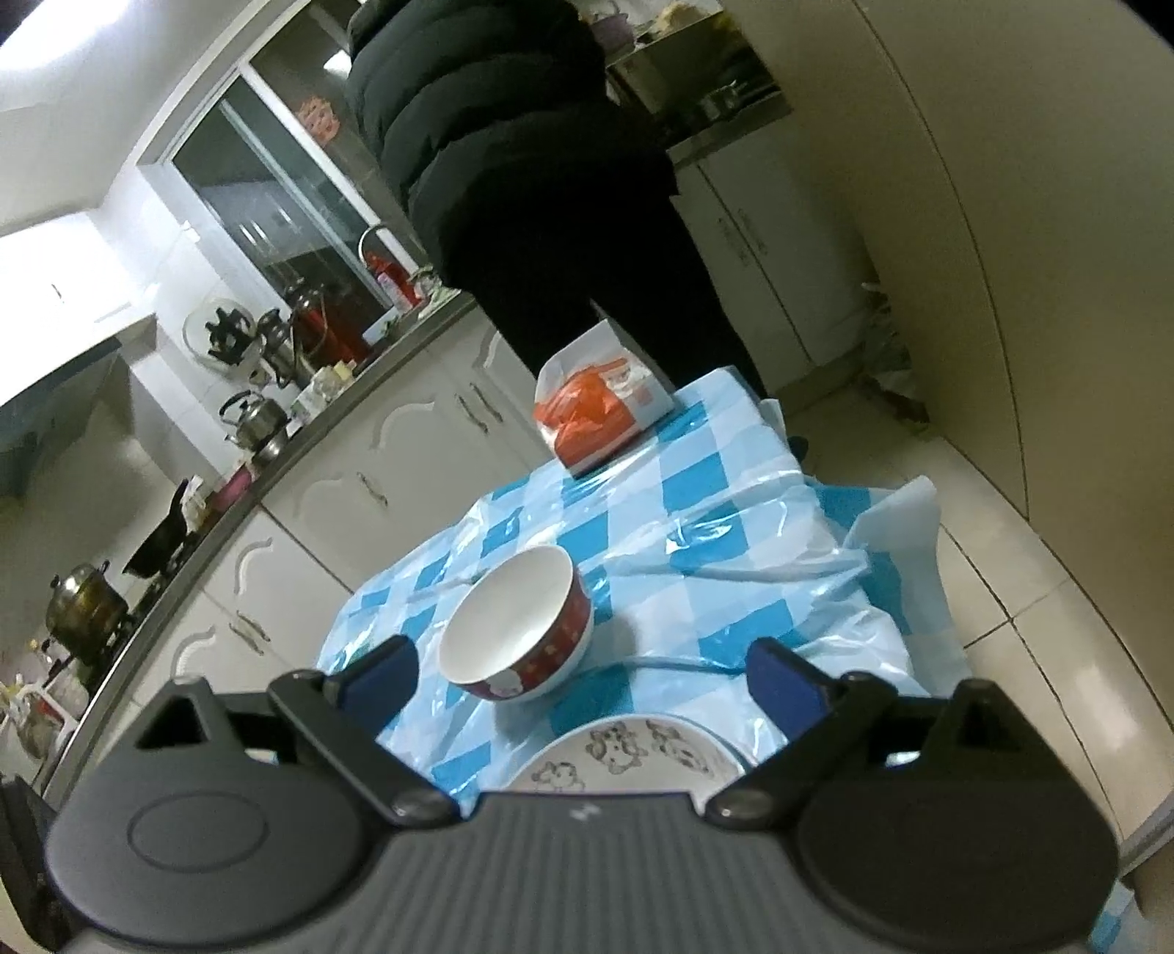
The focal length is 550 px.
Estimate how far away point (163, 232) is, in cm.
134.2
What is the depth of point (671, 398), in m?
0.539
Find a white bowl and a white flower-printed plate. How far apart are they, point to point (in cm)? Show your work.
White bowl: pixel (486, 650), depth ≈ 35.1 cm
White flower-printed plate: pixel (633, 753), depth ≈ 19.6 cm
Difference across the image ≈ 8.4 cm
Depth difference = 35.1 - 19.6 = 15.5 cm
Distance = √(difference across the image² + depth difference²) = √(8.4² + 15.5²) = 17.6 cm
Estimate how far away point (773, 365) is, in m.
1.238
